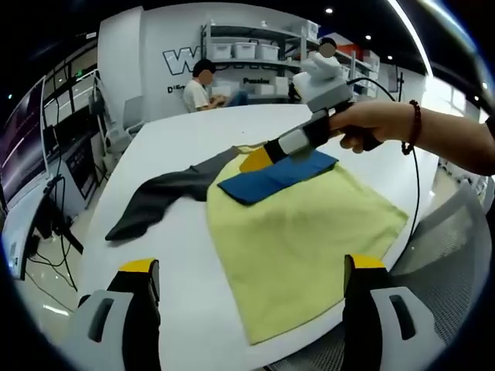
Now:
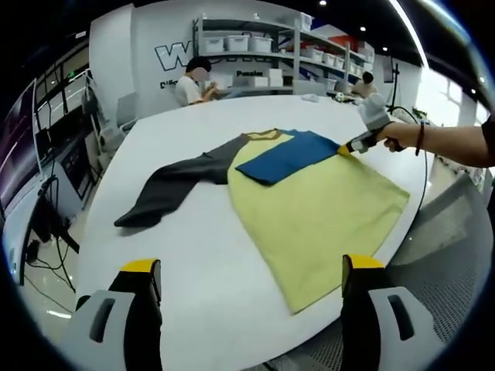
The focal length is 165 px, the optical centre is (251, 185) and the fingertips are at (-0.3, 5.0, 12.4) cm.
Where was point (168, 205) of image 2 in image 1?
[153, 217]
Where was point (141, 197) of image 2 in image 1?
[128, 209]
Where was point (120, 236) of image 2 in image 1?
[110, 247]
